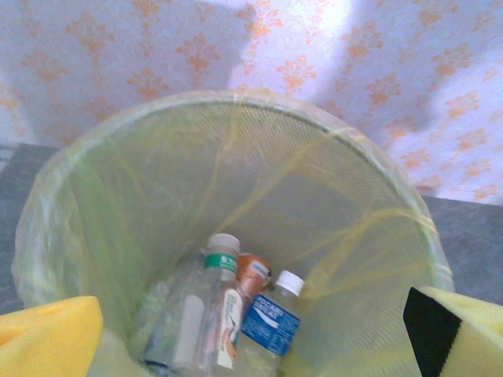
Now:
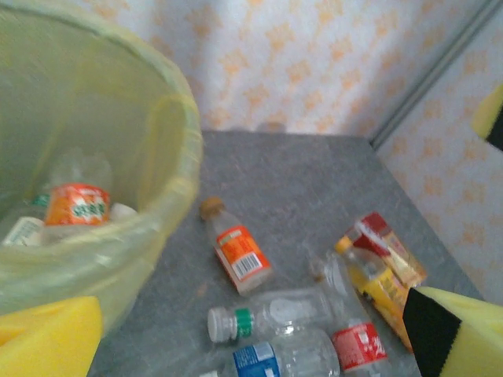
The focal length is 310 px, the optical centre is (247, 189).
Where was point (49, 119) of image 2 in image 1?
[249, 191]
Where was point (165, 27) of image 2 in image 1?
[343, 94]
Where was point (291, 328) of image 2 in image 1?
out of view
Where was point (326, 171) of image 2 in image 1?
[484, 250]
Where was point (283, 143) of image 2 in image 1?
[432, 209]
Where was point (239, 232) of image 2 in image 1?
hidden
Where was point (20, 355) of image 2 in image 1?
on the gripper
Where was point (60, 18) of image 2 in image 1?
[294, 115]
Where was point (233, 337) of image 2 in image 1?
out of view
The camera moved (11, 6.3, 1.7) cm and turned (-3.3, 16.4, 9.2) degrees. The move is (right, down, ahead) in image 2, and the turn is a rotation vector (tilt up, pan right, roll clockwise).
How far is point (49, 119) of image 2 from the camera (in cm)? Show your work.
In image 1: (249, 191)
Lens distortion: small
Corrected for the turn = (249, 191) rotated by (3.3, -16.4, -9.2) degrees = (157, 180)
Parallax in x = 157 - 49 = 108 px
Pixels from centre = 157 - 247 = -90 px
Depth = (focal length * move right - pixels from centre * move ahead) / parallax = (310 * 11 - (-90) * 1.7) / 108 = (3410 - (-153)) / 108 = 3563 / 108 = 33.0 cm
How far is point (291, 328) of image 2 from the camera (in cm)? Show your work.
In image 1: out of view, so can't triangulate
Depth by eye ≈ 39.7 cm
